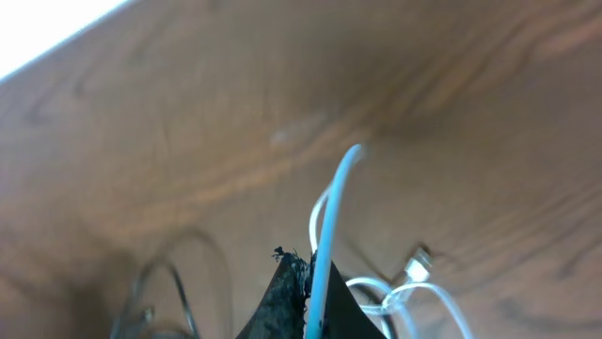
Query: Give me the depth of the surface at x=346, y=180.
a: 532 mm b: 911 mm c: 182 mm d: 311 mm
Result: d
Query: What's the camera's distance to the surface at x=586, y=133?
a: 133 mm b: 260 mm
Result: b
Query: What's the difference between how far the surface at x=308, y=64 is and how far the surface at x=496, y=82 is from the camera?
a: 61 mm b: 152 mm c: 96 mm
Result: a
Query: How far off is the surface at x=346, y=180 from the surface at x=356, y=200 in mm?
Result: 22 mm.
